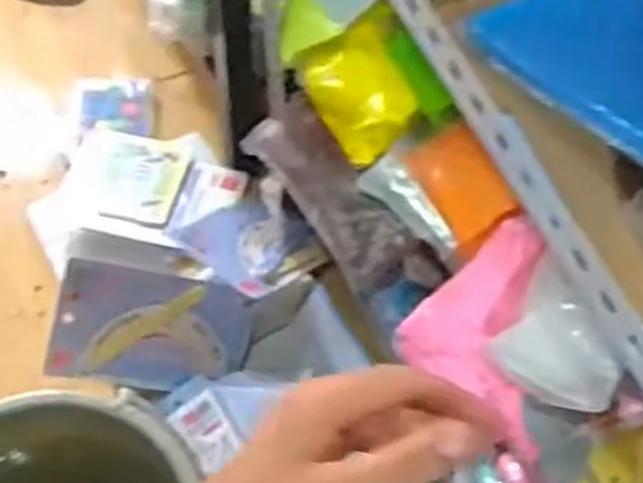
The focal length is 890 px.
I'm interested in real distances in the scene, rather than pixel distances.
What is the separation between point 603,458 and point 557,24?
31.1 cm

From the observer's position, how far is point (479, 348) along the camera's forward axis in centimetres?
71.3

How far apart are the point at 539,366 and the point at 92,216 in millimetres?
598

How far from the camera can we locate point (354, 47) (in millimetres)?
814

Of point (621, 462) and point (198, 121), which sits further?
point (198, 121)

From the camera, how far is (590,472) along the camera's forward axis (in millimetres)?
625

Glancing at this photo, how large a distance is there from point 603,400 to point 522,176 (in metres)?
0.201

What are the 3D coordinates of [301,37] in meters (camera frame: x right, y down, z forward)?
(-0.019, -0.193, 0.857)

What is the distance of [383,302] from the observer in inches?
34.95

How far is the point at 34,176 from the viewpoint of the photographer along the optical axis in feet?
3.533

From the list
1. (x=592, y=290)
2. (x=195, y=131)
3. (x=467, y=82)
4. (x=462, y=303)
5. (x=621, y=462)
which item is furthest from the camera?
(x=195, y=131)

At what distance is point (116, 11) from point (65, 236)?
387mm

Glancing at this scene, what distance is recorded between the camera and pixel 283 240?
99.4 centimetres

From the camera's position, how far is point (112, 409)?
2.344 feet

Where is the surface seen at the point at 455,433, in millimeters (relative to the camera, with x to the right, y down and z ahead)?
(53, 75, 348)

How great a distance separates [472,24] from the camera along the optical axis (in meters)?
0.505

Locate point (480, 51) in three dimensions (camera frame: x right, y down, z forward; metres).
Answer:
(0.085, -0.101, 0.483)

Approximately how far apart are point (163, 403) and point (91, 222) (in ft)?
0.820

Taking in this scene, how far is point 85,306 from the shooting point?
0.870 metres

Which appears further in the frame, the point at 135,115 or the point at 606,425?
the point at 135,115

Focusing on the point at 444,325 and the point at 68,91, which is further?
the point at 68,91

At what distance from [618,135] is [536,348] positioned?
243 mm

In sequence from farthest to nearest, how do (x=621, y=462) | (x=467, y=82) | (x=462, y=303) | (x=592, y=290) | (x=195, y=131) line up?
(x=195, y=131)
(x=462, y=303)
(x=621, y=462)
(x=467, y=82)
(x=592, y=290)
